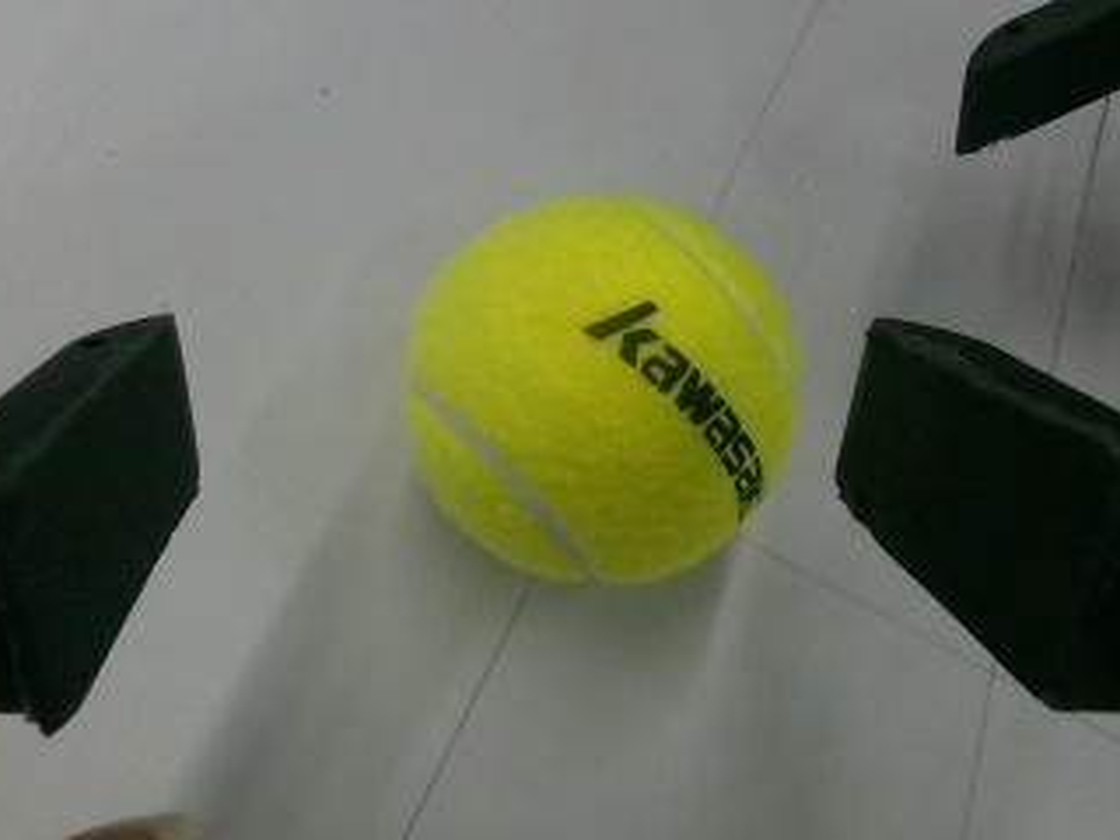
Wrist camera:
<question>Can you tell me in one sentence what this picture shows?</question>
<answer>A yellow tennis ball with black lettering sits on a pale surface marked with thin lines, with dark gripper fingers around it.</answer>
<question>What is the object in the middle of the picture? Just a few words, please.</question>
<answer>A yellow tennis ball</answer>
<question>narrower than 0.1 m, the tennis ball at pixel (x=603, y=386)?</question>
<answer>yes</answer>
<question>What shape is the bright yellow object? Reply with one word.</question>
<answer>Sphere</answer>
